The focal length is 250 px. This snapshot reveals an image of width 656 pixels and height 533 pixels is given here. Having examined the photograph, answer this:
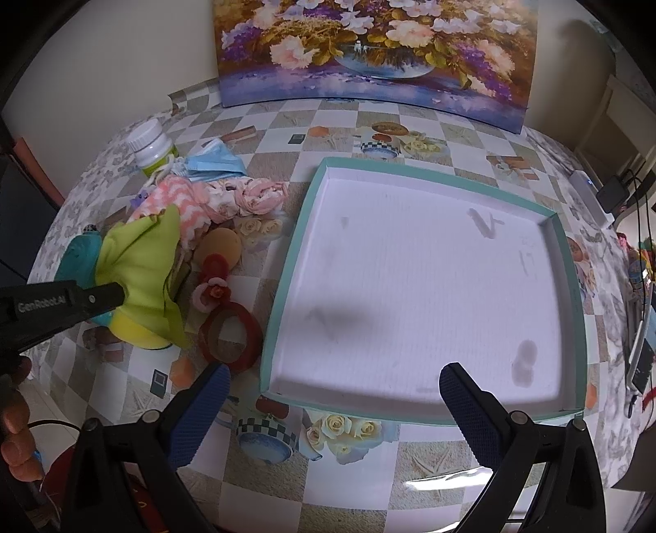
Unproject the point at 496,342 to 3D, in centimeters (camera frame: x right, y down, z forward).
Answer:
(14.5, 4.8, 18.6)

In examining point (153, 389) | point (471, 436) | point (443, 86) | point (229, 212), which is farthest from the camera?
point (443, 86)

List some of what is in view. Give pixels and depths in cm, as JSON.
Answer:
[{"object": "worktop", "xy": [287, 123], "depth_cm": 32.7}]

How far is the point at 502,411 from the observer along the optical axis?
0.064m

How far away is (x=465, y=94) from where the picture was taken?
29.9 cm

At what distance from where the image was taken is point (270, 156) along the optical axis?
0.293 meters

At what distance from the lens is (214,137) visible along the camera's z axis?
0.332 m

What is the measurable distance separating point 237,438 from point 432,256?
0.234 meters

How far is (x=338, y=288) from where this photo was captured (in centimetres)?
21.2

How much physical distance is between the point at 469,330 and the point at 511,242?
12.4 centimetres

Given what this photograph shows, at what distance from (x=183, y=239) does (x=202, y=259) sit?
0.043 meters

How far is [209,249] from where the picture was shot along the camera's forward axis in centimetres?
22.2

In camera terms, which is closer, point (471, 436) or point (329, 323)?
point (471, 436)

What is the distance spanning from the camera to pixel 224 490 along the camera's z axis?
0.482 ft

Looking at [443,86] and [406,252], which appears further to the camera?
[443,86]

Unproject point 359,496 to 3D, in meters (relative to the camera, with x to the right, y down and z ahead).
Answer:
(0.021, 0.161, 0.146)

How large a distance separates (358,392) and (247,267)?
5.85 inches

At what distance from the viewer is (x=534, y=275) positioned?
0.208 meters
